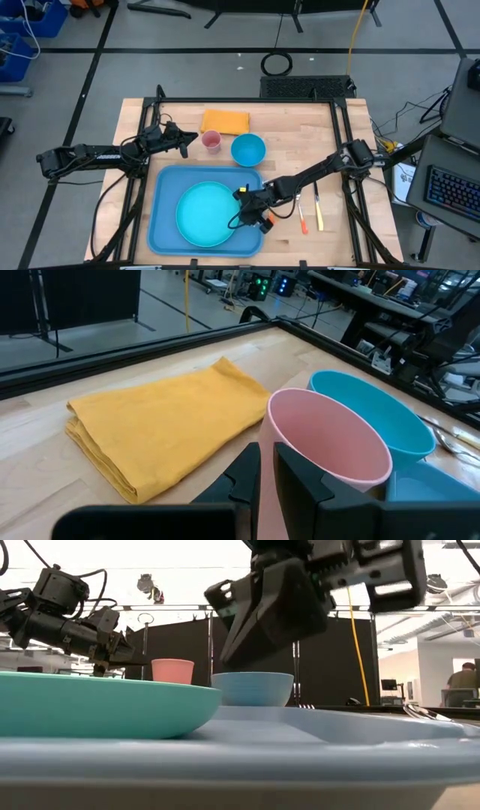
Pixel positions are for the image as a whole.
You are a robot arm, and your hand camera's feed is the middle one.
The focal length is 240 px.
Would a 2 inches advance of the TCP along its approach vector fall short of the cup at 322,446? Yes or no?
yes
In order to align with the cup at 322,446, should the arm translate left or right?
right
